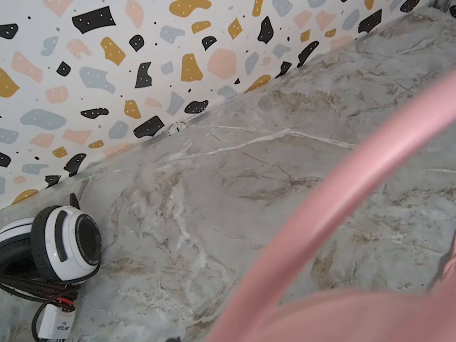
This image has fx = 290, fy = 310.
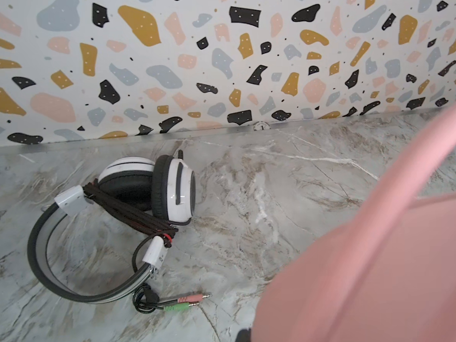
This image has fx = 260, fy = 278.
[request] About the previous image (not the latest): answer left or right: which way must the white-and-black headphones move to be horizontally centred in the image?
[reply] right
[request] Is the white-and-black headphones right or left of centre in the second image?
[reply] left
